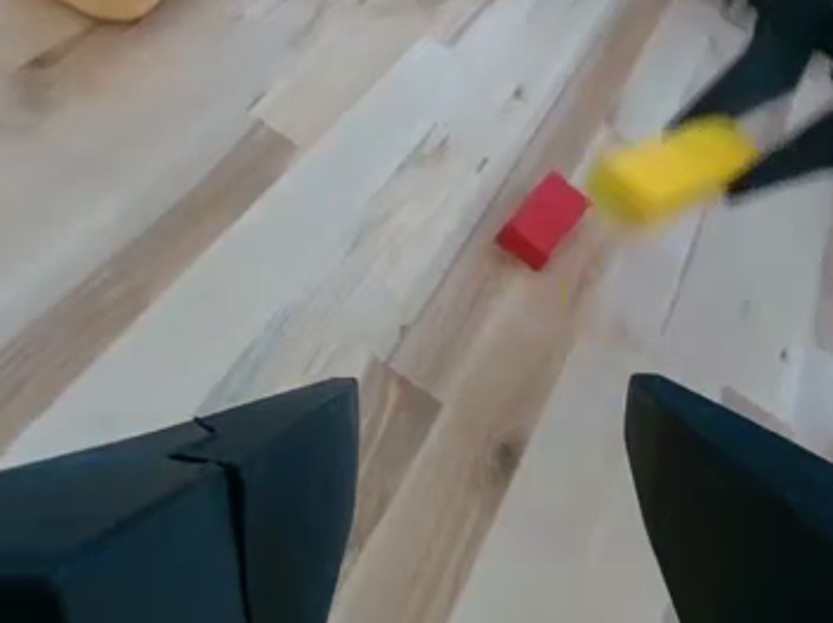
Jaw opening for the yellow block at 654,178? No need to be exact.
1 inch
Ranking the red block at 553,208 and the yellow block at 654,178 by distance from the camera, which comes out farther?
The red block
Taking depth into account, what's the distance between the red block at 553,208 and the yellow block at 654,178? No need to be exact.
7 inches
